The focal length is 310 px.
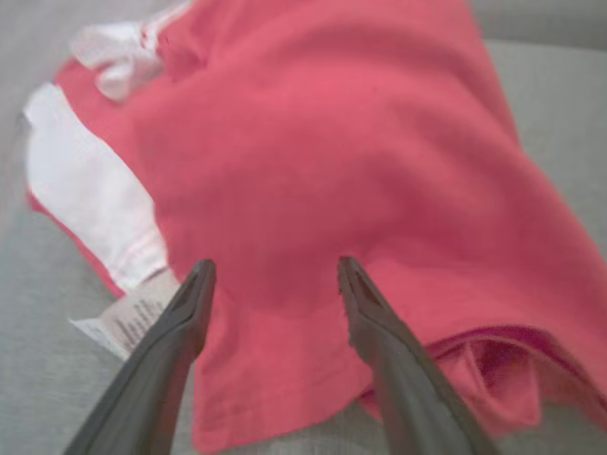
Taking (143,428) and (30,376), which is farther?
(30,376)

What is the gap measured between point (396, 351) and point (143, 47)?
195 mm

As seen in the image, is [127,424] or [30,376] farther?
[30,376]

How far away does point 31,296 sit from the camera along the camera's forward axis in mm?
140

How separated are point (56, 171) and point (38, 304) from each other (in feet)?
0.223

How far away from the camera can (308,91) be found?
0.128 meters

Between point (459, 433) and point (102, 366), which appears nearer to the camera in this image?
point (459, 433)

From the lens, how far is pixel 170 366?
0.214ft

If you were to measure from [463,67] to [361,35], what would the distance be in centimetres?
4.7

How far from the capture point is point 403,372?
6.7 centimetres

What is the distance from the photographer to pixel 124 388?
0.187ft

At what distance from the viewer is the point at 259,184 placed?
122mm

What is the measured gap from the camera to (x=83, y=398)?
0.379 ft

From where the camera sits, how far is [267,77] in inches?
5.21

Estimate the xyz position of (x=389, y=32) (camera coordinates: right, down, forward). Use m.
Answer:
(0.036, -0.082, 0.135)

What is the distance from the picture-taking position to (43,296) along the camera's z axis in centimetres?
13.9

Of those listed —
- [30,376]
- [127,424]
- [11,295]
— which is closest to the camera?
[127,424]

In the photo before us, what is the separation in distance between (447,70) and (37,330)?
222mm

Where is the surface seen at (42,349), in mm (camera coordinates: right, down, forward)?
(-119, 56, 126)

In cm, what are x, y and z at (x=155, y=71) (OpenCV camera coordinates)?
(-8.2, -8.7, 16.6)

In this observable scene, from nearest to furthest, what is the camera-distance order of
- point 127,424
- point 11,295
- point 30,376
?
point 127,424 < point 30,376 < point 11,295
